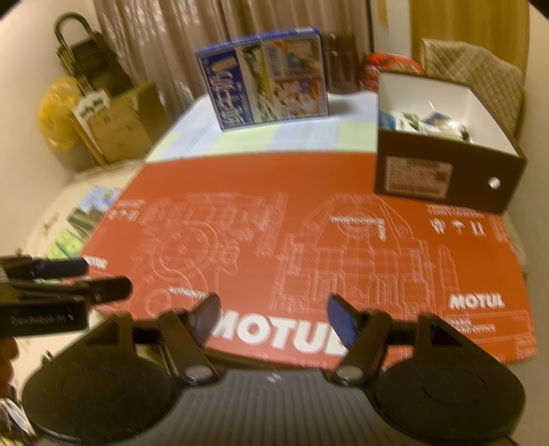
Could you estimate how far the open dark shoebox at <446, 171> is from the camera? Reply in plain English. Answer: The open dark shoebox at <446, 171> sits 299 mm from the camera.
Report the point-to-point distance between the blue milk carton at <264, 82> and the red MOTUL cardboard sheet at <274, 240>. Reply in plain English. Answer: Taking depth into account, the blue milk carton at <264, 82> and the red MOTUL cardboard sheet at <274, 240> are 388 mm apart.
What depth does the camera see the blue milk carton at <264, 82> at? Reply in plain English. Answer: From where the picture was taken, the blue milk carton at <264, 82> is about 510 mm away.
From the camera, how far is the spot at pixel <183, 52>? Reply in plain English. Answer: The depth at the spot at pixel <183, 52> is 1387 mm.
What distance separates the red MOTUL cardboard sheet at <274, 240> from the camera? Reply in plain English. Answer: The depth of the red MOTUL cardboard sheet at <274, 240> is 365 mm.
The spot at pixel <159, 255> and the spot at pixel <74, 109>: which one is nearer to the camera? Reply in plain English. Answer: Of the spot at pixel <159, 255> and the spot at pixel <74, 109>, the shallower in depth is the spot at pixel <159, 255>.
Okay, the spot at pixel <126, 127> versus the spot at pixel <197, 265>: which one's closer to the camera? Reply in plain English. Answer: Looking at the spot at pixel <126, 127> and the spot at pixel <197, 265>, what sits nearer the lens is the spot at pixel <197, 265>.
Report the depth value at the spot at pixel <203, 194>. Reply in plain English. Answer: The distance between the lens and the spot at pixel <203, 194> is 466 mm.
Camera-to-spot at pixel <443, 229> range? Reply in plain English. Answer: The spot at pixel <443, 229> sits 318 mm from the camera.
